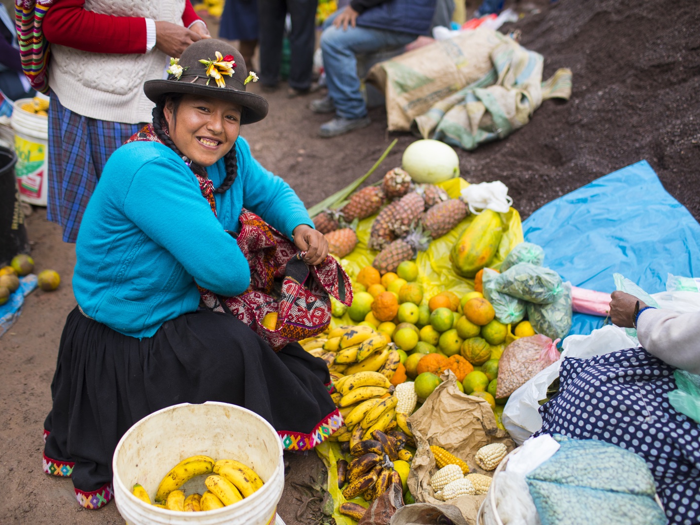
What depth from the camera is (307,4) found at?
6265mm

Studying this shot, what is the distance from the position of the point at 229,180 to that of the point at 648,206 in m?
2.88

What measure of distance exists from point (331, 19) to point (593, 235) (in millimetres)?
4666

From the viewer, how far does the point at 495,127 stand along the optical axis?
493 cm

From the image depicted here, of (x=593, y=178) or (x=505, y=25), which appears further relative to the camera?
(x=505, y=25)

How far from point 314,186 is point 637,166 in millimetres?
2965

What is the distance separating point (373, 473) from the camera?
2.37 meters

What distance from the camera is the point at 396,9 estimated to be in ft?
18.2

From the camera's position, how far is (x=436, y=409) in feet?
8.69

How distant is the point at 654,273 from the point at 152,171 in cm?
295

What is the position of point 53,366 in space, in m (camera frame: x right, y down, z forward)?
(-1.93, 0.68, 3.26)

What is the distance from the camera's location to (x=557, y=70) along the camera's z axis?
5.49 metres

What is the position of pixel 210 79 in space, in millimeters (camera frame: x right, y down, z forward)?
(-580, -761, 2062)

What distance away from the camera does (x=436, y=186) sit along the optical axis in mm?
4130

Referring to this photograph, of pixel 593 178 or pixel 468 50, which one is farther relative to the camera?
pixel 468 50

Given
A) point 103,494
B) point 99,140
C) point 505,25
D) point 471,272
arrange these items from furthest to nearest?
point 505,25 → point 471,272 → point 99,140 → point 103,494

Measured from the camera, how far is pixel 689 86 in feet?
13.4

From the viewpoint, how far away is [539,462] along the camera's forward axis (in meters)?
1.69

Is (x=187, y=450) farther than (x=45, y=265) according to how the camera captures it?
No

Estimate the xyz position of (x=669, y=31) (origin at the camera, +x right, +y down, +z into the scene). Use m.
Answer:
(3.11, -2.25, 4.67)

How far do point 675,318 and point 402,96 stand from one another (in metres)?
4.26

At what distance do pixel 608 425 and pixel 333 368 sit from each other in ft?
5.19

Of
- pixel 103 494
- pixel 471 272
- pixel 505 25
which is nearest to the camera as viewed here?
pixel 103 494
